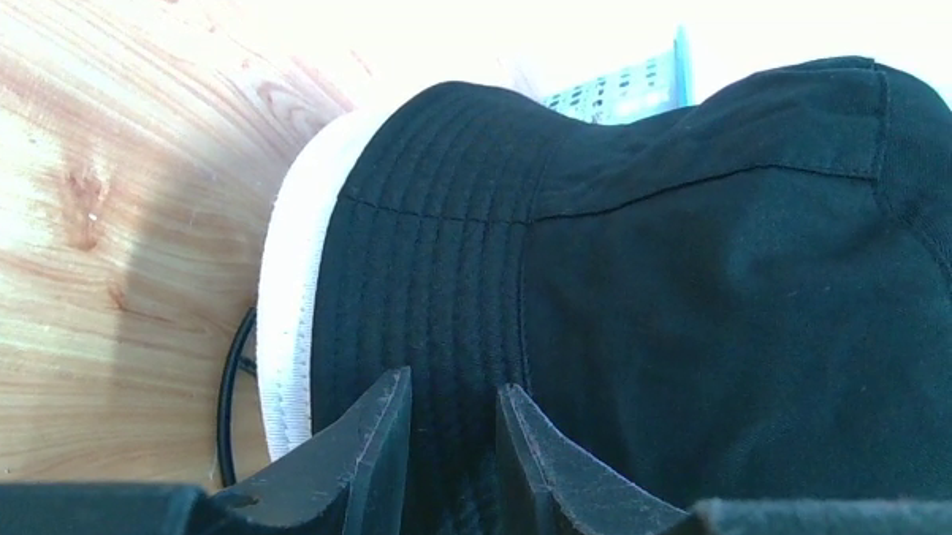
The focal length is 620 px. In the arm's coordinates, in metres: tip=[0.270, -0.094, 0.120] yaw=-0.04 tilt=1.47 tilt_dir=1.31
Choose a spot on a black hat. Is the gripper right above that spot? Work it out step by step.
Black hat: pixel (710, 284)
Spot straight below the gripper: (442, 392)
Gap right in the image ≈ 0.013 m
Gap up in the image ≈ 0.022 m
Image right, in the arm's axes = (cos(yaw), sin(yaw)) = (cos(-0.04), sin(-0.04)) = (0.999, -0.040)
Image up, in the arm's axes = (-sin(yaw), cos(yaw)) = (0.040, 0.999)
Move = gap right · image right + gap up · image up = 0.013 · (0.999, -0.040) + 0.022 · (0.040, 0.999) = (0.014, 0.021) m
New position = tip + move = (0.270, -0.094) + (0.014, 0.021) = (0.284, -0.073) m
Length of the move = √(0.014² + 0.021²) = 0.025 m
Lined up (within 0.02 m)? 0.025 ≥ 0.02, so no
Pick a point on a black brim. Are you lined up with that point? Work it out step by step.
Black brim: pixel (422, 254)
Spot straight below the gripper: (442, 392)
Gap right in the image ≈ -0.006 m
Gap up in the image ≈ 0.037 m
Image right, in the arm's axes = (cos(yaw), sin(yaw)) = (cos(-0.04), sin(-0.04)) = (0.999, -0.040)
Image up, in the arm's axes = (-sin(yaw), cos(yaw)) = (0.040, 0.999)
Move = gap right · image right + gap up · image up = -0.006 · (0.999, -0.040) + 0.037 · (0.040, 0.999) = (-0.005, 0.037) m
New position = tip + move = (0.270, -0.094) + (-0.005, 0.037) = (0.265, -0.057) m
Length of the move = √((-0.005)² + 0.037²) = 0.037 m
Lined up (within 0.02 m)? 0.037 ≥ 0.02, so no
